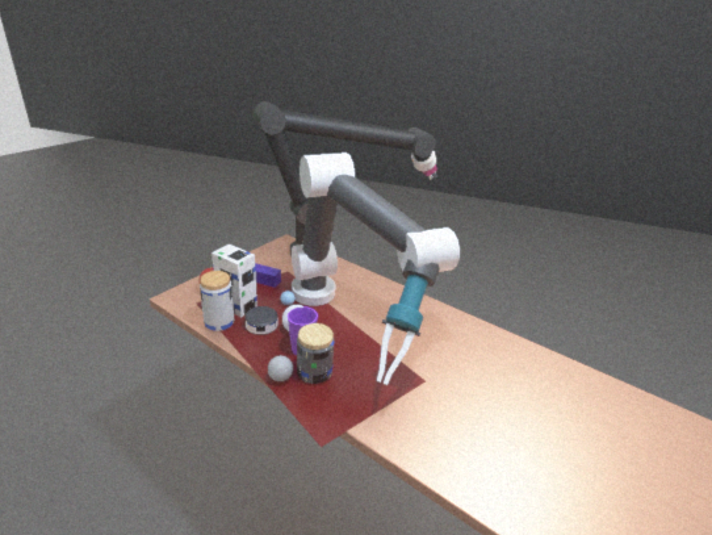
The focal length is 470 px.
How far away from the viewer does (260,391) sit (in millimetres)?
2101

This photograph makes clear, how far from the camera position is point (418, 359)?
3.881 ft

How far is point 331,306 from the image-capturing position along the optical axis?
1345 millimetres

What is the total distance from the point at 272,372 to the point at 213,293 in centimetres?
25.6

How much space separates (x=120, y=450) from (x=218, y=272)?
1062 mm

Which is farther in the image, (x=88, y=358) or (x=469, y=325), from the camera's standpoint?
(x=88, y=358)

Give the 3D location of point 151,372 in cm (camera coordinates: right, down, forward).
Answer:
(-93.6, 48.3, 214.7)

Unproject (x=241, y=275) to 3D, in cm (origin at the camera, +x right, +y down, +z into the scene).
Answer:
(-29.8, 2.1, 121.5)

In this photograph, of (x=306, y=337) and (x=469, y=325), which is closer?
(x=306, y=337)

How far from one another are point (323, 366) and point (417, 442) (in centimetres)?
25.3

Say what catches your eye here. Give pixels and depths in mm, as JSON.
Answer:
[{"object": "jar", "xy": [217, 300], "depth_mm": 1165}, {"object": "can", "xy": [262, 320], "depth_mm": 1215}, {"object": "box", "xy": [238, 276], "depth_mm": 1208}]

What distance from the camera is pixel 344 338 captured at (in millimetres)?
1231

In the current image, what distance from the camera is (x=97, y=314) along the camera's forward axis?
247.3cm

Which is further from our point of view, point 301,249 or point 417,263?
point 301,249

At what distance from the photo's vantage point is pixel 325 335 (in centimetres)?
105.2

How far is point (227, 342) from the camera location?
3.892 feet

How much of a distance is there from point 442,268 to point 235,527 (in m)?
1.165

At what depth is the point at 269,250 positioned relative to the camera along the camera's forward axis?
1601mm
